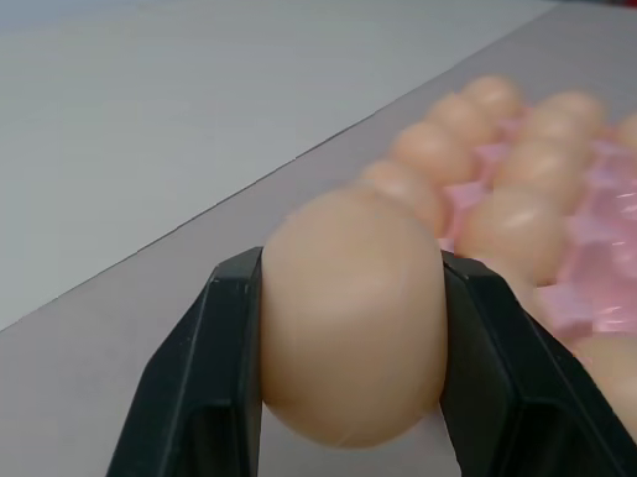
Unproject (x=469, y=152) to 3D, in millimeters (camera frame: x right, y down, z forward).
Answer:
(70, -40, 229)

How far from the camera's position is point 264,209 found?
25.9 cm

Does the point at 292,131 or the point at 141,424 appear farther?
the point at 292,131

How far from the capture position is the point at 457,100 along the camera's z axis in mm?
264

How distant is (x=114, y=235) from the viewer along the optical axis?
0.237 metres

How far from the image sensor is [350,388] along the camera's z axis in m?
0.076

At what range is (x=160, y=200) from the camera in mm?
263

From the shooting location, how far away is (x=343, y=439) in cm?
8.0

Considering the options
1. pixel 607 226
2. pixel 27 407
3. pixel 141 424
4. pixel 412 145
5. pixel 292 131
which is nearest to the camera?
pixel 141 424

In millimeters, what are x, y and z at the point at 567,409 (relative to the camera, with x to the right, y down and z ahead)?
(32, 22, 64)

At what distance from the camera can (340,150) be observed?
31.5cm

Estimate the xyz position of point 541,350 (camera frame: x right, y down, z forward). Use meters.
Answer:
(0.031, 0.016, 0.069)

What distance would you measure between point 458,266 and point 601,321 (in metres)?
0.131

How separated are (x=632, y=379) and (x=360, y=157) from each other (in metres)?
0.205

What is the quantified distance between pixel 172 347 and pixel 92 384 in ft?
0.400

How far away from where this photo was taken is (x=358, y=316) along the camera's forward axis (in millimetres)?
75

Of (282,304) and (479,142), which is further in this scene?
(479,142)

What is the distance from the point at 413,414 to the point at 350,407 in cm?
1.1

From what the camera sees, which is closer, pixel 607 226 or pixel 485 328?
pixel 485 328

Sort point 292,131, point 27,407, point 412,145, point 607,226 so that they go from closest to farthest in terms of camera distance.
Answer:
point 27,407, point 607,226, point 412,145, point 292,131

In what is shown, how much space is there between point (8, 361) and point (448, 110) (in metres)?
0.233

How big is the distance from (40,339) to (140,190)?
110 millimetres

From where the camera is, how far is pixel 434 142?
226 mm
